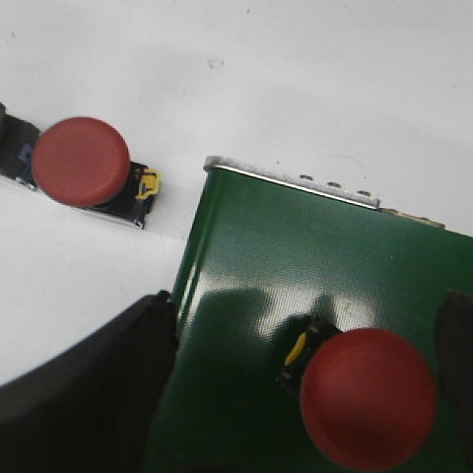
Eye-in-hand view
Q1. The large round red button at pixel [81, 158] relative to the end effector axis, up/down, as seen from the wrist camera (cm)? Leave out the unit. Positive means up.
A1. +2.3

Q2. How far away along the pointing direction is the large round red button at pixel [81, 158] from the gripper fingertips (cm)? Leave out the unit.
A2. 10.4

Q3. In this wrist-cam shot, is the large round red button at pixel [81, 158] on the left or the right side of the fingers?
A3. left

